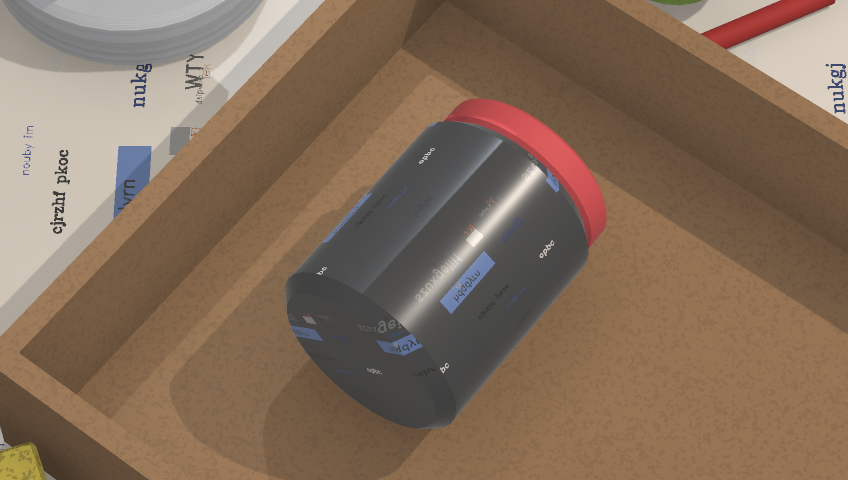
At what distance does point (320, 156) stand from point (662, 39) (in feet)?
0.531

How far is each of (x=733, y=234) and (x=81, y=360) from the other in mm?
287

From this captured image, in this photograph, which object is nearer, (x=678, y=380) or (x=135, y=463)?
(x=135, y=463)

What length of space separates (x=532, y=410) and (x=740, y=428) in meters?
0.087

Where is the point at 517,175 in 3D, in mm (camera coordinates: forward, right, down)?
(1060, 38, -26)

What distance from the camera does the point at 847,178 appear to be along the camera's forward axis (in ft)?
3.611

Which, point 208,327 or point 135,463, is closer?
point 135,463

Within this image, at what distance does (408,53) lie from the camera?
1.193 meters

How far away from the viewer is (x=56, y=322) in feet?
3.432

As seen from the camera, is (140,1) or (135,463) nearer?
(135,463)

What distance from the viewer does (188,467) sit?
3.568ft

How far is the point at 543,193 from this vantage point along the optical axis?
41.79 inches

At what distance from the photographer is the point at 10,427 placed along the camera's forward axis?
3.526 ft

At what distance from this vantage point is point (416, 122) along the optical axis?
1.174 m

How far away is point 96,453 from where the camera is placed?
1024 mm

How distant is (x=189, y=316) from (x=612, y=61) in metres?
0.215

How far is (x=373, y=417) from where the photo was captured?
3.609 ft

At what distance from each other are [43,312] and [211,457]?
0.328 feet

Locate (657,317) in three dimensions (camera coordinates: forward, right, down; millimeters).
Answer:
(1126, 100, 33)

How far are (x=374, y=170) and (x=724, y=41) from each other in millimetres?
171

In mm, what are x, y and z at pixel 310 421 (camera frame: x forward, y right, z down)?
(1099, -47, 76)
